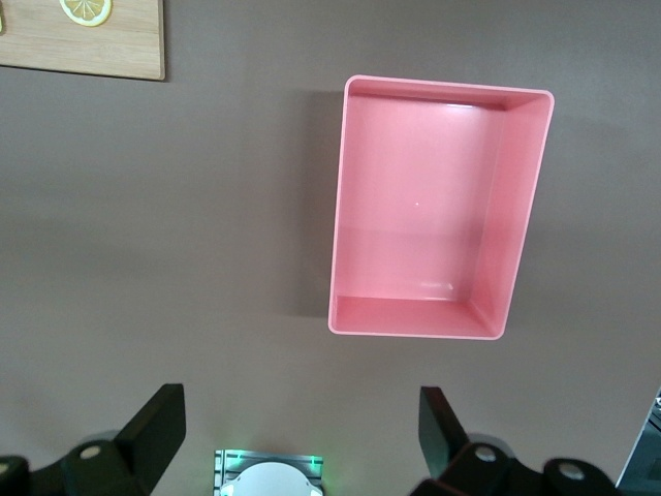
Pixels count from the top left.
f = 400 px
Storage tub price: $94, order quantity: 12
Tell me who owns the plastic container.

can't tell from the photo

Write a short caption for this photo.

Empty pink bin on a grey surface

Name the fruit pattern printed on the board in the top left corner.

lemon slices

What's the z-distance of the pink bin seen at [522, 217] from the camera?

499 millimetres.

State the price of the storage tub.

$94

